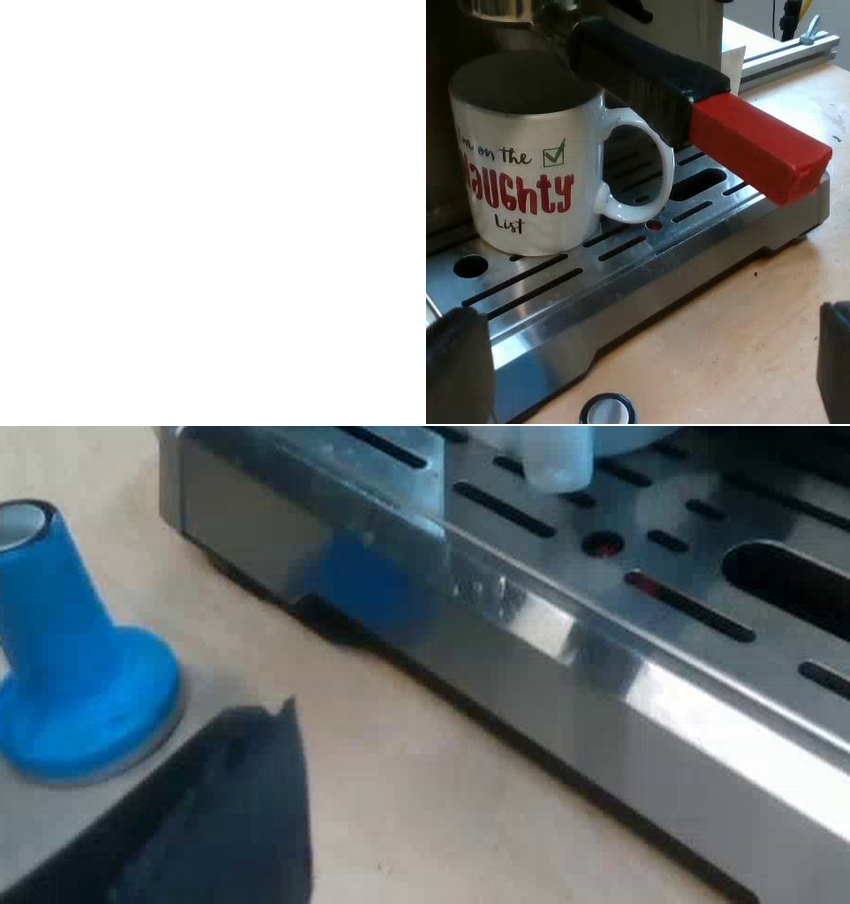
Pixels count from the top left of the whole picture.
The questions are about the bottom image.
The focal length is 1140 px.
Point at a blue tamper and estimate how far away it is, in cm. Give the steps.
Pixel: (60, 653)
Endpoints: (51, 505), (97, 777)
Apparent span = √((97 - 51)² + (777 - 505)²) = 276 px
Actual span ≈ 7.3 cm
Depth = focal length × actual span / apparent span = 1140 × 7.3 / 276 = 30.2 cm
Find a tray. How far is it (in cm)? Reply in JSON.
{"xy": [521, 597], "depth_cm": 27.5}
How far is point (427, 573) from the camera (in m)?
0.288
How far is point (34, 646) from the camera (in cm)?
29.2
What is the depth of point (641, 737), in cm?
25.0
